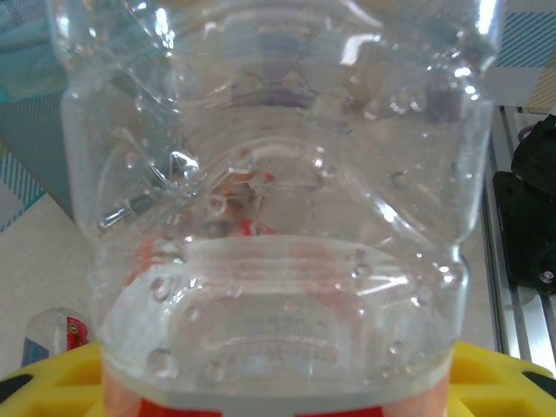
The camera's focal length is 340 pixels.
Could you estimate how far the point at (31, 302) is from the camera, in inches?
17.4 inches.

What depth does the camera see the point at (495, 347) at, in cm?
34.6 centimetres.

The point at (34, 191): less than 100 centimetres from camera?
Yes.

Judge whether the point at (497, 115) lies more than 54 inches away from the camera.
No.

